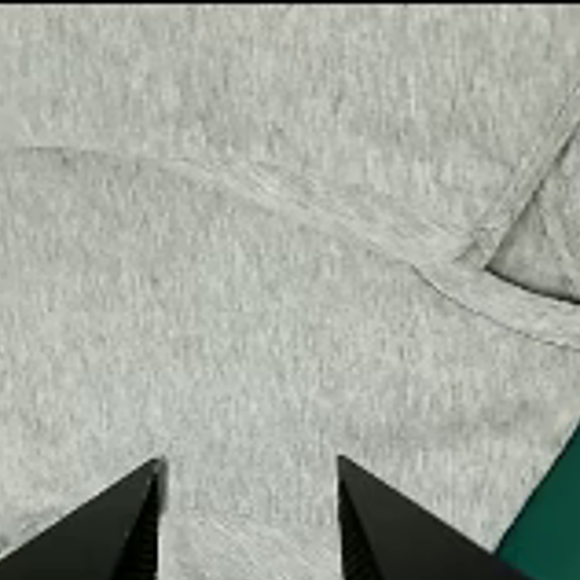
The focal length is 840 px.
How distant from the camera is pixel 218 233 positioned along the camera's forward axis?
331 mm

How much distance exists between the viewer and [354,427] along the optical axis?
33.3 cm

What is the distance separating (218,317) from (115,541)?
215mm

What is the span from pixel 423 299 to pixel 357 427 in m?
0.057

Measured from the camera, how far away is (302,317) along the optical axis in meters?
0.330

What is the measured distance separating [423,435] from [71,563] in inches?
8.91

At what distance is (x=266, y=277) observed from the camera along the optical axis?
13.00 inches

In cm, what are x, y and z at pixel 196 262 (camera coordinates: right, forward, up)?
(-3.7, 33.6, 1.1)

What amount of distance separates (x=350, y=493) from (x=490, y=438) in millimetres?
186

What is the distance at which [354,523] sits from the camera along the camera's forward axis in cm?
14.9

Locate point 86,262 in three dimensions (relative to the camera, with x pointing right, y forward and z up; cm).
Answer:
(-8.5, 34.7, 1.2)

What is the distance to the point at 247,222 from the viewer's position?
0.327 m

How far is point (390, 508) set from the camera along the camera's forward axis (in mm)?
141

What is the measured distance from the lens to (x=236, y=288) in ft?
1.096

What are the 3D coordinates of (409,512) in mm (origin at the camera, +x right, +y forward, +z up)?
(20, 139, -37)

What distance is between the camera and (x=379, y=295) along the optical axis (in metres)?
0.322

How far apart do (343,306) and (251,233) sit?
4.5cm
